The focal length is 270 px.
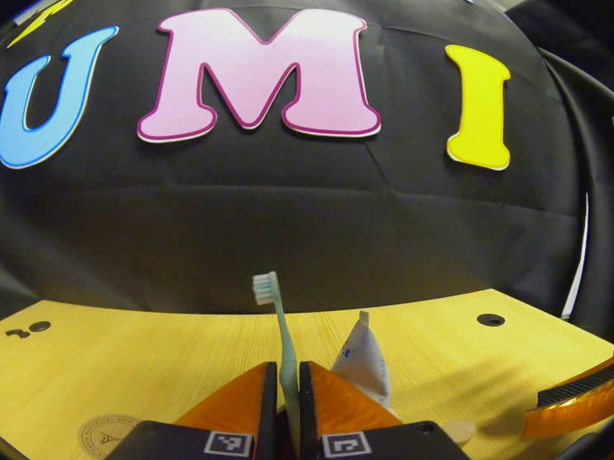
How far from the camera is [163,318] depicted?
408 mm

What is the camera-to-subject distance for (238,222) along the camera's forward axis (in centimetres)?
39.0

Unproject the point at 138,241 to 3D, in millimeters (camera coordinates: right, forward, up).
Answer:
(-275, 373, -18)

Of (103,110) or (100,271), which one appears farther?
(100,271)

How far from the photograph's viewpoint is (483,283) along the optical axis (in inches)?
19.44

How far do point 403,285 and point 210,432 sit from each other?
45.4 centimetres

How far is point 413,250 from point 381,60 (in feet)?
1.271

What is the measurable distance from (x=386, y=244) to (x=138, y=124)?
17.94 inches

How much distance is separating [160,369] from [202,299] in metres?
0.178

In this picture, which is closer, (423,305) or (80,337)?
(80,337)

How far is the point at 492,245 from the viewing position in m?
0.472

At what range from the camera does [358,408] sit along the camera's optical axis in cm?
8.2

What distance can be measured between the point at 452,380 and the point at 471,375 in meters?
0.029

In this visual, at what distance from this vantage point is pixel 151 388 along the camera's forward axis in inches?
8.59

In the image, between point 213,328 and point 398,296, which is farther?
point 398,296

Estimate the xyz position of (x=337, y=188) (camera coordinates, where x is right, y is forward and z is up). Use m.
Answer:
(0.047, 0.398, 0.073)

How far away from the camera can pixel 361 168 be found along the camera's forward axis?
1.300 feet

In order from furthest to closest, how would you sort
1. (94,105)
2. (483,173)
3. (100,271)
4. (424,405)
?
(483,173) → (100,271) → (94,105) → (424,405)

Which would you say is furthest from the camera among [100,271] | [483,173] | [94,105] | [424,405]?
[483,173]

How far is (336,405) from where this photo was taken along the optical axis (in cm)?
8.6

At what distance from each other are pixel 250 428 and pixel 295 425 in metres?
0.020

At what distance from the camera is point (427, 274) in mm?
458

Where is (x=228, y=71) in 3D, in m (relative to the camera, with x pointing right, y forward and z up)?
(-0.113, 0.324, 0.278)
